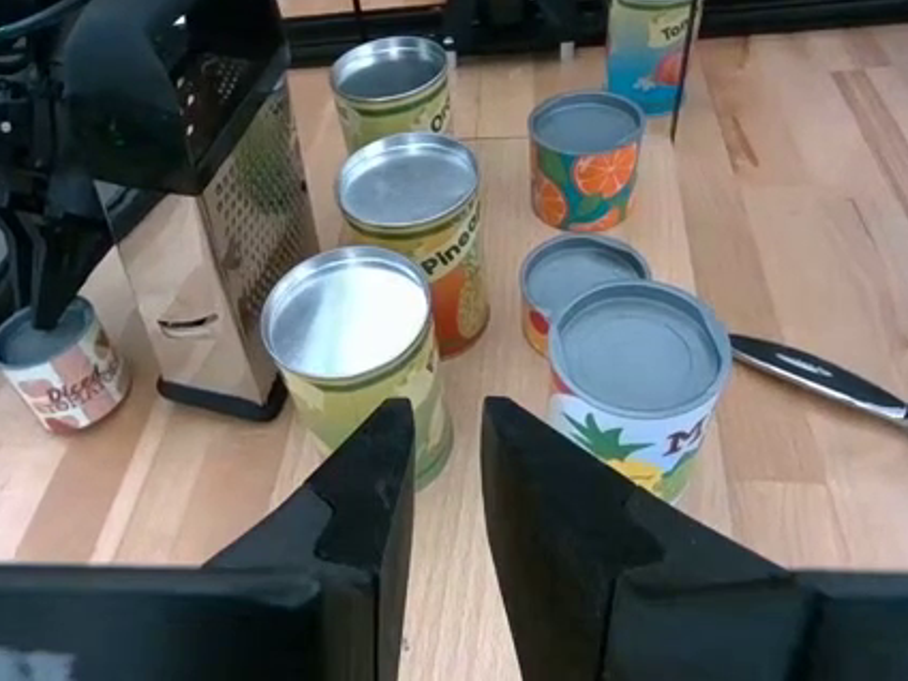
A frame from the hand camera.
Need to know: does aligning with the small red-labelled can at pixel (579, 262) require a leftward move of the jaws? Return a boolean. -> False
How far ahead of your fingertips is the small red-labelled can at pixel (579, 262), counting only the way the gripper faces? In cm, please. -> 25.4 centimeters
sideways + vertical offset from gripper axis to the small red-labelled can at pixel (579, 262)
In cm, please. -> Right: 9.5 centimeters, down: 4.9 centimeters
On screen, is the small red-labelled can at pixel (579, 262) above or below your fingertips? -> Above
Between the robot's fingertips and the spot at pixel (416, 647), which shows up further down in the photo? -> The spot at pixel (416, 647)
